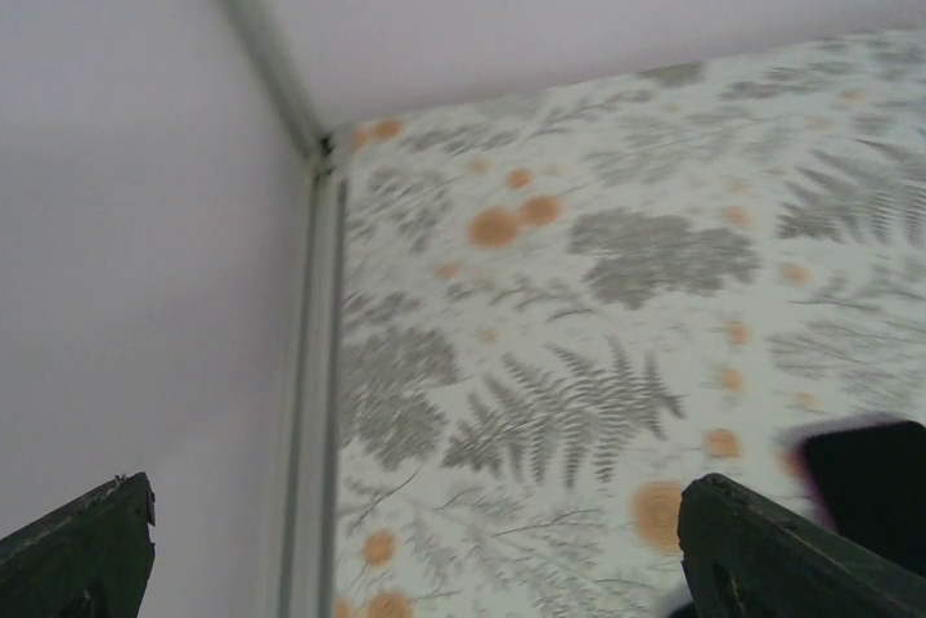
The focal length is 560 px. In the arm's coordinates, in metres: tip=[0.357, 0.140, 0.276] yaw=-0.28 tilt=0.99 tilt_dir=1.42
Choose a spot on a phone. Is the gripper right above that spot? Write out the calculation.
Phone: at (873, 466)
Going straight down, the gripper lands at: (504, 602)
Error right in the picture ≈ 0.210 m
Error up in the picture ≈ 0.063 m
Picture right, in the arm's axes = (cos(yaw), sin(yaw)) = (cos(-0.28), sin(-0.28)) = (0.961, -0.276)
Picture up, in the arm's axes = (-sin(yaw), cos(yaw)) = (0.276, 0.961)
Move = error right × picture right + error up × picture up = 0.210 × (0.961, -0.276) + 0.063 × (0.276, 0.961) = (0.219, 0.003) m
Target = tip + move = (0.357, 0.140) + (0.219, 0.003) = (0.576, 0.143) m
Length of the move = √(0.219² + 0.003²) = 0.219 m
Lined up (within 0.02 m)? 0.219 ≥ 0.02, so no
